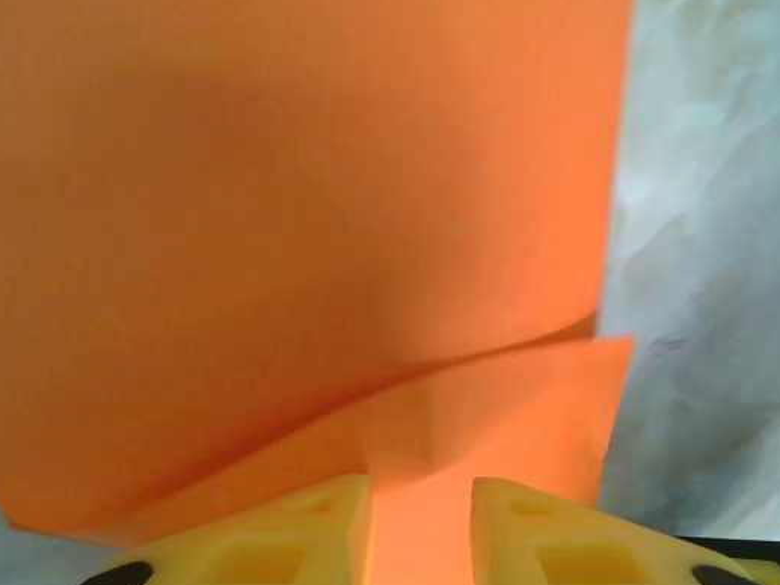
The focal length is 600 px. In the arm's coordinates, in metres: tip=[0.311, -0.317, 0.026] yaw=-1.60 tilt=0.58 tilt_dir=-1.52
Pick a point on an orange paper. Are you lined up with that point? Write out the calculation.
Orange paper: pixel (278, 169)
Spot straight below the gripper: (395, 473)
Offset right in the image: about -0.015 m
Offset up in the image: about 0.054 m
Image right, in the arm's axes = (cos(yaw), sin(yaw)) = (cos(-1.60), sin(-1.60)) = (-0.029, -1.000)
Image up, in the arm's axes = (-sin(yaw), cos(yaw)) = (1.000, -0.029)
Move = offset right * image right + offset up * image up = -0.015 * (-0.029, -1.000) + 0.054 * (1.000, -0.029) = (0.054, 0.013) m
Target = tip + move = (0.311, -0.317) + (0.054, 0.013) = (0.365, -0.304) m
Distance to move = sqrt(0.054^2 + 0.013^2) = 0.056 m
Lined up (within 0.02 m)? 0.056 >= 0.02, so no
